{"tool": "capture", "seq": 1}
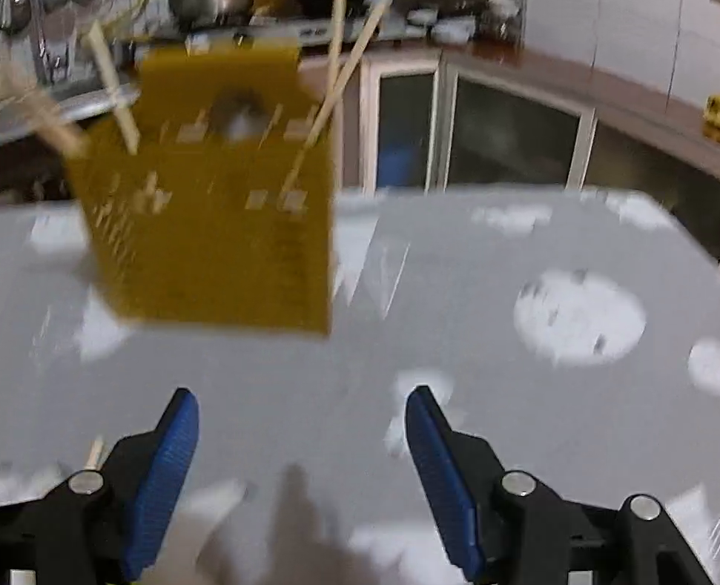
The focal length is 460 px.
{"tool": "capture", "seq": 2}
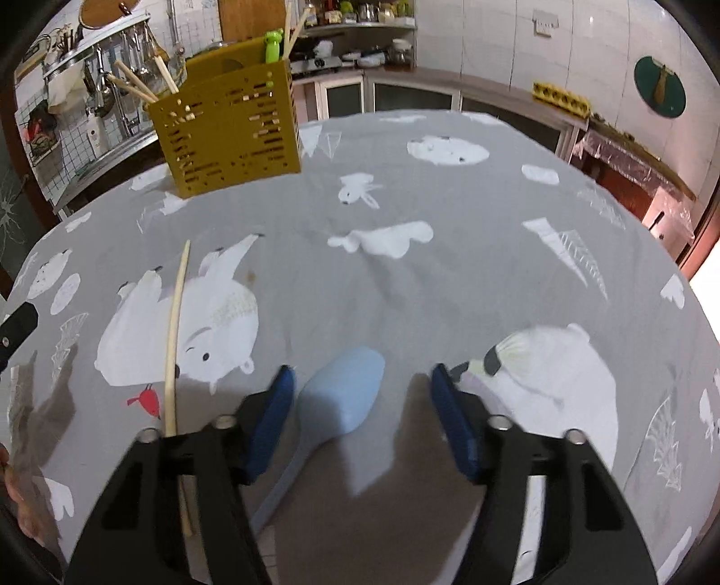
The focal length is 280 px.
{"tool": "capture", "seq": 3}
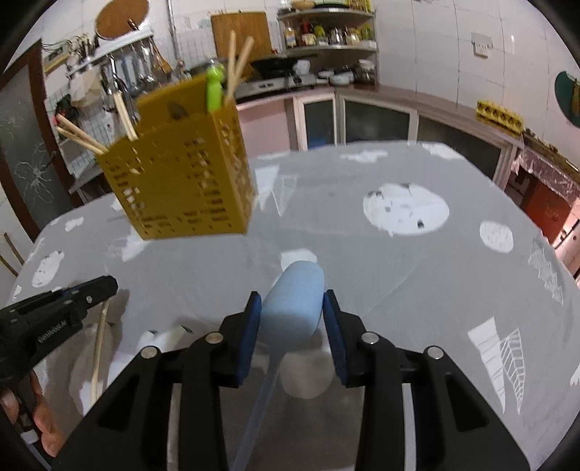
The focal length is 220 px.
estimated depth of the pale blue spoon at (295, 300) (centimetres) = 10.6
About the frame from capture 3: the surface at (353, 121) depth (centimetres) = 121.5
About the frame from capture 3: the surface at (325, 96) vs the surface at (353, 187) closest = surface at (353, 187)
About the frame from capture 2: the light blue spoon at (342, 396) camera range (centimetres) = 12.7
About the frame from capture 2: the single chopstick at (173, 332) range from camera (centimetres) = 15.1
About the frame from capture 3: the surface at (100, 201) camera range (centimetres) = 35.0
